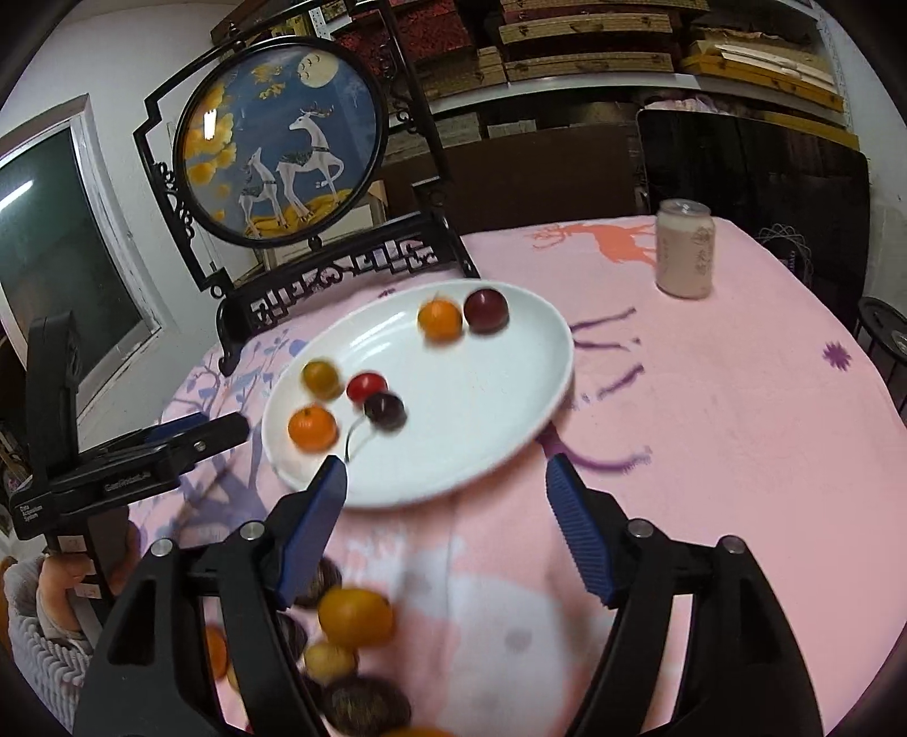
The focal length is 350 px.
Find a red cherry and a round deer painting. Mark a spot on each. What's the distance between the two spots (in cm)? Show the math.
Red cherry: at (363, 385), depth ≈ 26.7 cm
Round deer painting: at (282, 134), depth ≈ 34.1 cm
Offset in the image plane ≈ 35.5 cm
Depth offset = 34.1 - 26.7 = 7.4 cm
Straight-line distance = √(offset in the image plane² + depth offset²) = √(35.5² + 7.4²) = 36.3 cm
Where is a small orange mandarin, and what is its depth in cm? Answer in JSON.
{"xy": [313, 426], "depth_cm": 24.4}
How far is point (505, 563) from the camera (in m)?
0.163
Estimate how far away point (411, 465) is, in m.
0.226
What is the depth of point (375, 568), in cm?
17.8
